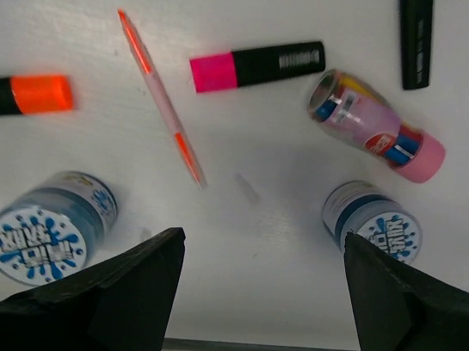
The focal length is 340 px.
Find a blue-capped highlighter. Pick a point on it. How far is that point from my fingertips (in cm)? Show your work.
Where the fingertips would meet: pixel (261, 238), depth ≈ 14.9 cm
Blue-capped highlighter: pixel (416, 3), depth ≈ 26.1 cm
Forward = object depth - fingertip depth = 26.1 - 14.9 = 11.2 cm
Right of the fingertips ≈ 11.6 cm
Down from the fingertips ≈ -17.0 cm
Total distance = sqrt(forward^2 + right^2 + down^2) = sqrt(11.2^2 + 11.6^2 + (-17.0)^2) = 23.4 cm
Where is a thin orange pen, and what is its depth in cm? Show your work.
Pixel: (156, 86)
Edge pixels: (119, 9), (203, 187)
Span in the image = sqrt((203 - 119)^2 + (187 - 9)^2) = 197 px
Actual span ≈ 14.6 cm
Depth = focal length * actual span / span in the image = 340 * 14.6 / 197 = 25.2 cm
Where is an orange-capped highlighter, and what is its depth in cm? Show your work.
Pixel: (26, 95)
Edge pixels: (36, 76), (37, 113)
Span in the image = sqrt((37 - 36)^2 + (113 - 76)^2) = 37 px
Actual span ≈ 2.5 cm
Depth = focal length * actual span / span in the image = 340 * 2.5 / 37 = 23.0 cm
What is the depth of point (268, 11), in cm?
25.7
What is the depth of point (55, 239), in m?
0.222
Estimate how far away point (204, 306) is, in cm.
34.3
